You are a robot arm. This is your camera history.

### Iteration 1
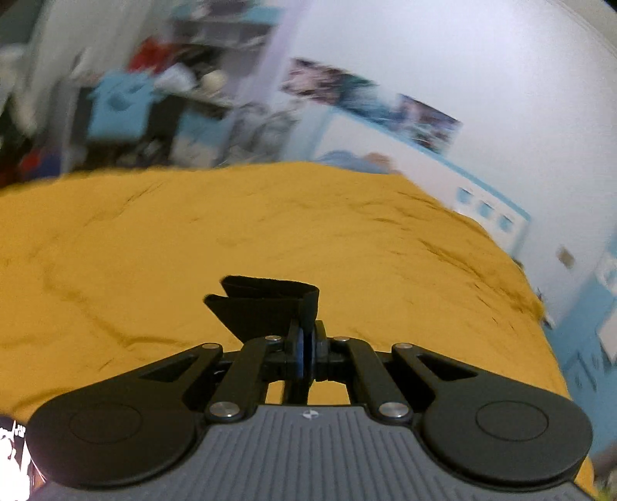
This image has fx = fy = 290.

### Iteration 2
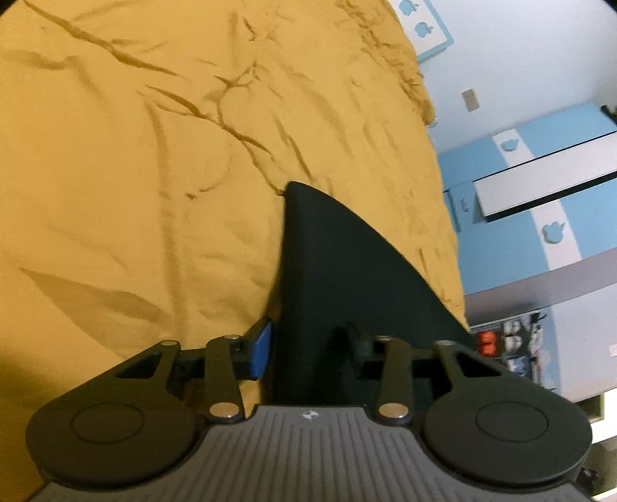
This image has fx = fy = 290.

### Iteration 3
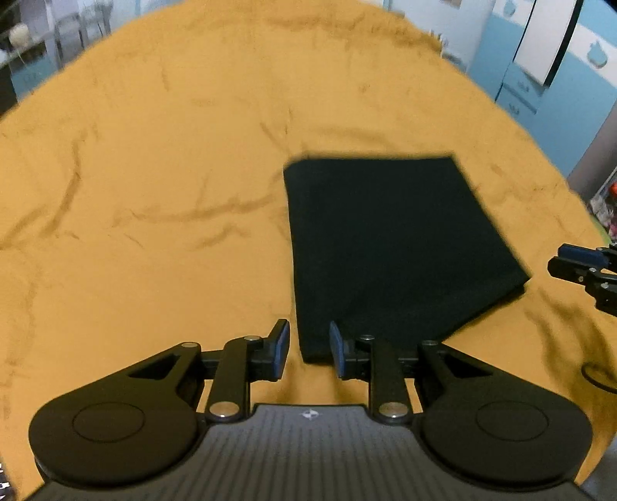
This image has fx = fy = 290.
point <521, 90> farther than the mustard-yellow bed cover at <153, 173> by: 0.87 m
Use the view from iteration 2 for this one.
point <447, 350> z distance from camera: 0.09 m
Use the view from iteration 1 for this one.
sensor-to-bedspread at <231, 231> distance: 0.65 m
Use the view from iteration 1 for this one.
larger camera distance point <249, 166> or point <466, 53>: Point <466, 53>
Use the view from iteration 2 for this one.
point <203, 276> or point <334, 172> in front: Point <203, 276>
